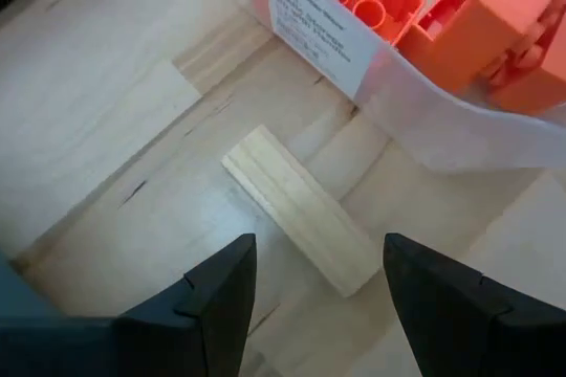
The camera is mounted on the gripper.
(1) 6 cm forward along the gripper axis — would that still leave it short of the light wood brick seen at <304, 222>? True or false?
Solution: false
